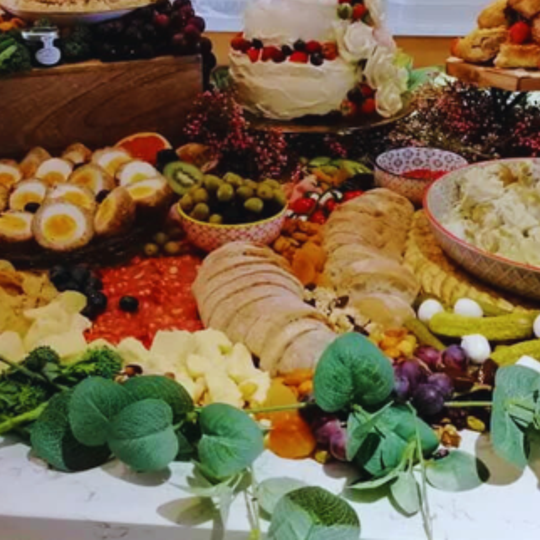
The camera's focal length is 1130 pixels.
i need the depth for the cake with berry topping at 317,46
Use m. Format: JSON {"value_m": 1.61}
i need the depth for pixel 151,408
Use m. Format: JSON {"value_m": 0.97}
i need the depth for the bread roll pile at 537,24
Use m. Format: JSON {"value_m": 1.51}
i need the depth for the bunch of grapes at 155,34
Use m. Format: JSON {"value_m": 1.54}
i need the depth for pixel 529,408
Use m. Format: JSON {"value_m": 1.00}
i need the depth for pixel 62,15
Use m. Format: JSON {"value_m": 1.53}
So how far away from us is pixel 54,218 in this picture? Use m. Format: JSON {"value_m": 1.28}
